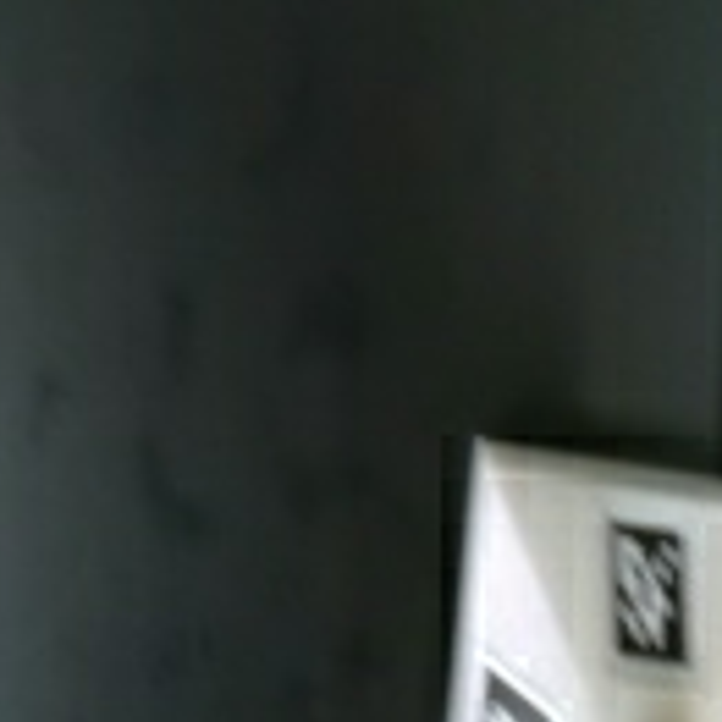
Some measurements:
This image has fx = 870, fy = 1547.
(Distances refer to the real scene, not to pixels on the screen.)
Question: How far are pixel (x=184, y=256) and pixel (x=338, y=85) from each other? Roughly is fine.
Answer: Best guess: 5 cm.

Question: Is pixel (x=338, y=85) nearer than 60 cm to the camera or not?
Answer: yep

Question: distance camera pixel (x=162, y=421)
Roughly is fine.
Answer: It's 24 cm away.

